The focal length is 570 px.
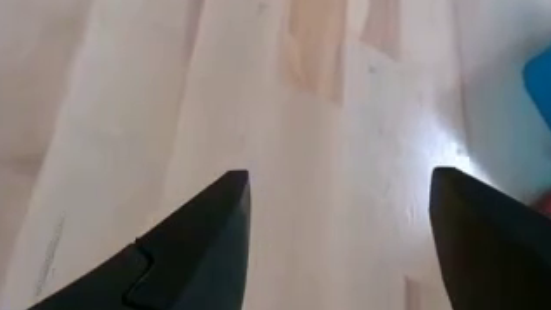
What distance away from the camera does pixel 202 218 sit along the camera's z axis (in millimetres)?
86

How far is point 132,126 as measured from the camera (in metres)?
0.231

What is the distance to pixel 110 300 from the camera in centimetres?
6.4

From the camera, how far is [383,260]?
0.284 metres

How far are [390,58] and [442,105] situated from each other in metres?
0.047

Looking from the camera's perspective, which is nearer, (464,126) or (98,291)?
(98,291)

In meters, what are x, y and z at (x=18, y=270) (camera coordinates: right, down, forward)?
(-0.085, 0.038, 0.195)

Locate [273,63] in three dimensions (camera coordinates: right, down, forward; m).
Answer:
(0.000, -0.046, 0.282)

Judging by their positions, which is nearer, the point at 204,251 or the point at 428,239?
the point at 204,251

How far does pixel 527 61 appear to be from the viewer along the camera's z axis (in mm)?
426

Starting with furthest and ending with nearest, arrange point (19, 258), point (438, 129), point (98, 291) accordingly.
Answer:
1. point (438, 129)
2. point (19, 258)
3. point (98, 291)

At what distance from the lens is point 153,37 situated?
24.9 cm

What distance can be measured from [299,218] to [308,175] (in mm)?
22

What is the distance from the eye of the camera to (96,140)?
0.222m

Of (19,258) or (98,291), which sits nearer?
(98,291)

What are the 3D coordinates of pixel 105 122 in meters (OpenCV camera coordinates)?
(-0.066, -0.013, 0.225)

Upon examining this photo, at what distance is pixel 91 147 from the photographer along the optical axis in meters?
0.220

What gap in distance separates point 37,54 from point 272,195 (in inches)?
4.47

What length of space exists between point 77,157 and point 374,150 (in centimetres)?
15.4

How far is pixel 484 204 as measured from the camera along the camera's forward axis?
0.284ft

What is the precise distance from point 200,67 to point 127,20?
38mm

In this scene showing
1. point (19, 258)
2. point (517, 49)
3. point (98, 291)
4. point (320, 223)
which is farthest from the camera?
point (517, 49)

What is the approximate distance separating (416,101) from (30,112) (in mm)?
215
